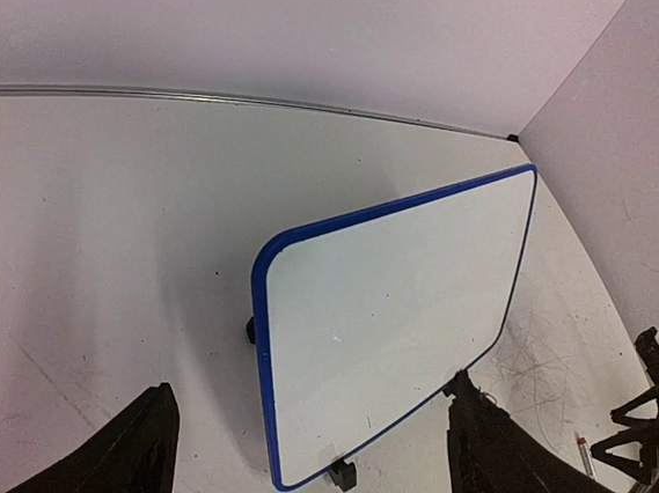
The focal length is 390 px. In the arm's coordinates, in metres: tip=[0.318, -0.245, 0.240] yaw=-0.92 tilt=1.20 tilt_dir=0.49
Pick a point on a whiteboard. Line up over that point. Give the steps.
Whiteboard: pixel (383, 299)
Spot straight below the gripper: (200, 459)
Gap right in the picture ≈ 0.078 m
Gap up in the picture ≈ 0.090 m
Picture right, in the arm's axes = (cos(yaw), sin(yaw)) = (cos(-0.92), sin(-0.92)) = (0.606, -0.796)
Picture up, in the arm's axes = (-sin(yaw), cos(yaw)) = (0.796, 0.606)
Move = gap right × picture right + gap up × picture up = 0.078 × (0.606, -0.796) + 0.090 × (0.796, 0.606) = (0.119, -0.008) m
New position = tip + move = (0.318, -0.245) + (0.119, -0.008) = (0.437, -0.253) m
Length of the move = √(0.119² + (-0.008)²) = 0.119 m
Already lined up (within 0.02 m)? 0.119 ≥ 0.02, so no
